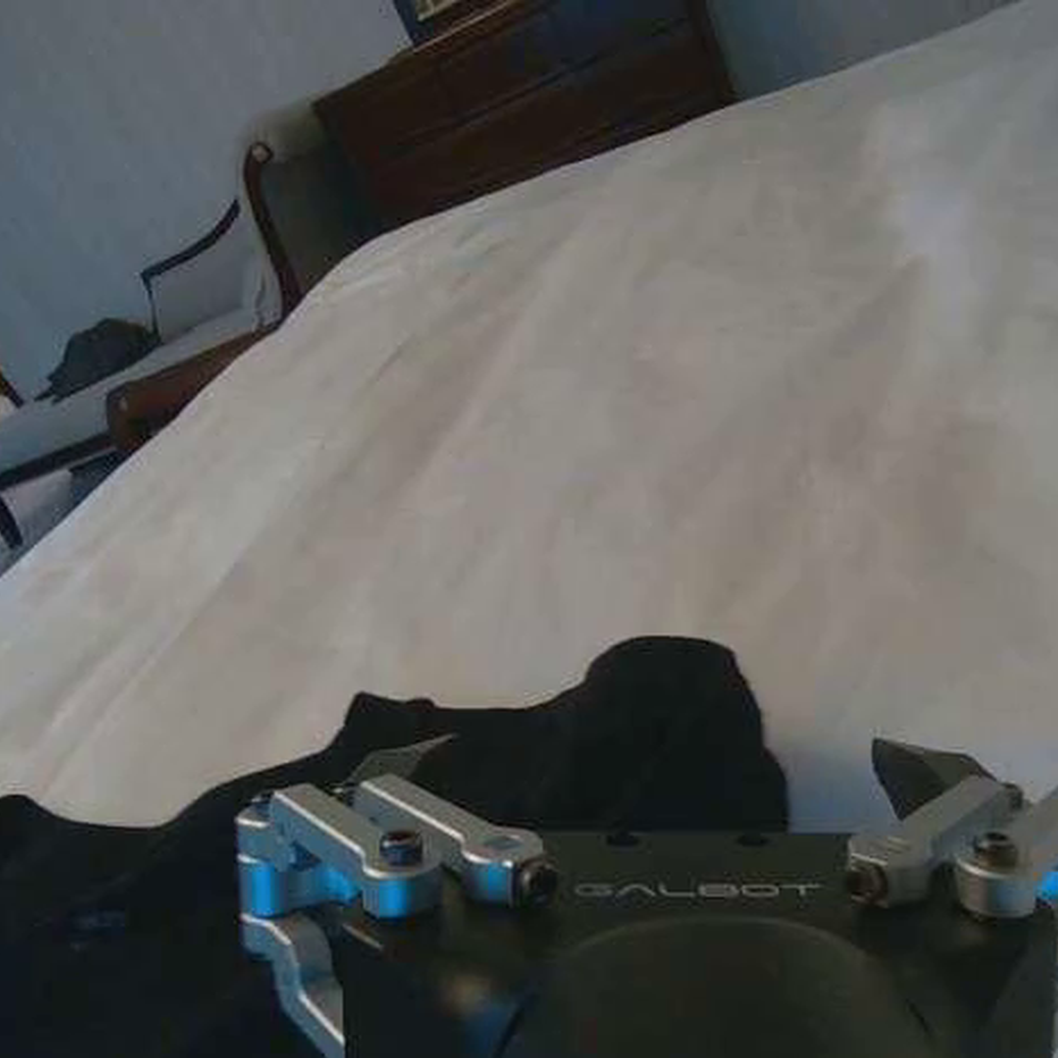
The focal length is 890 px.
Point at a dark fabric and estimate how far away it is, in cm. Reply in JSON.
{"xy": [112, 346], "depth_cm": 331.9}
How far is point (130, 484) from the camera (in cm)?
78.1
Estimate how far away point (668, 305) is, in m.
0.556
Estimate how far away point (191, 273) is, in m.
3.322
